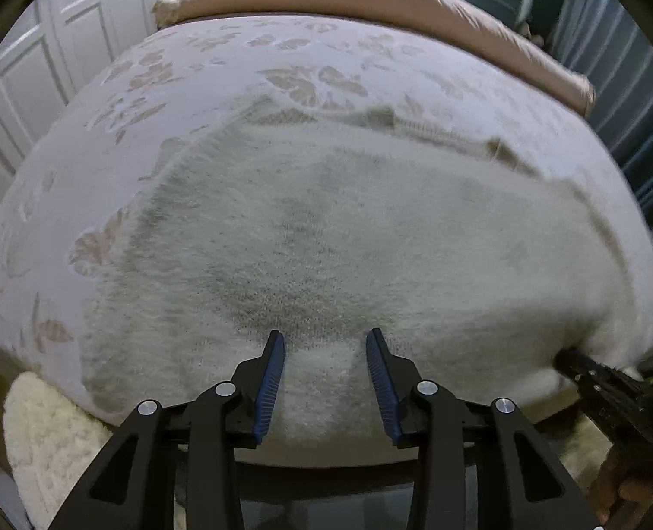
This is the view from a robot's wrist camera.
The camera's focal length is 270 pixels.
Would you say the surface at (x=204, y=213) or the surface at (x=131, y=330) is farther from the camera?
the surface at (x=204, y=213)

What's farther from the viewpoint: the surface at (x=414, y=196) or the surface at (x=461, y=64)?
the surface at (x=461, y=64)

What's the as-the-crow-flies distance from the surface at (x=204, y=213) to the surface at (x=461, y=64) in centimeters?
approx. 68.2 centimeters

